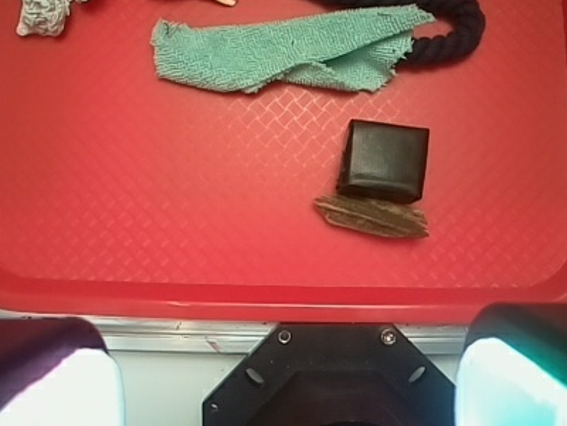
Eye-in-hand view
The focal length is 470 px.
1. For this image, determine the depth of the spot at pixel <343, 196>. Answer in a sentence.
Seen from the camera, the spot at pixel <343, 196> lies at a depth of 30.0 cm.
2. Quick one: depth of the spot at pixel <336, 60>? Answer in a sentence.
The spot at pixel <336, 60> appears at a camera distance of 29.8 cm.
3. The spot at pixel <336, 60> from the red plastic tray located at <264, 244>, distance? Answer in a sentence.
The distance of the spot at pixel <336, 60> from the red plastic tray located at <264, 244> is about 12.8 cm.
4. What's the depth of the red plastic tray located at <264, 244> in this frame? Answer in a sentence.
The distance from the camera to the red plastic tray located at <264, 244> comes out to 30.5 cm.
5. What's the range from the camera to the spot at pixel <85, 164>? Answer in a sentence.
From the lens, the spot at pixel <85, 164> is about 30.5 cm away.
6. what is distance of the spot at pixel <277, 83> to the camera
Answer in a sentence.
The depth of the spot at pixel <277, 83> is 30.6 cm.
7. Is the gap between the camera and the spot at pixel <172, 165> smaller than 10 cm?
no
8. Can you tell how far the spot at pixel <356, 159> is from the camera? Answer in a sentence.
The scene depth at the spot at pixel <356, 159> is 28.1 cm.
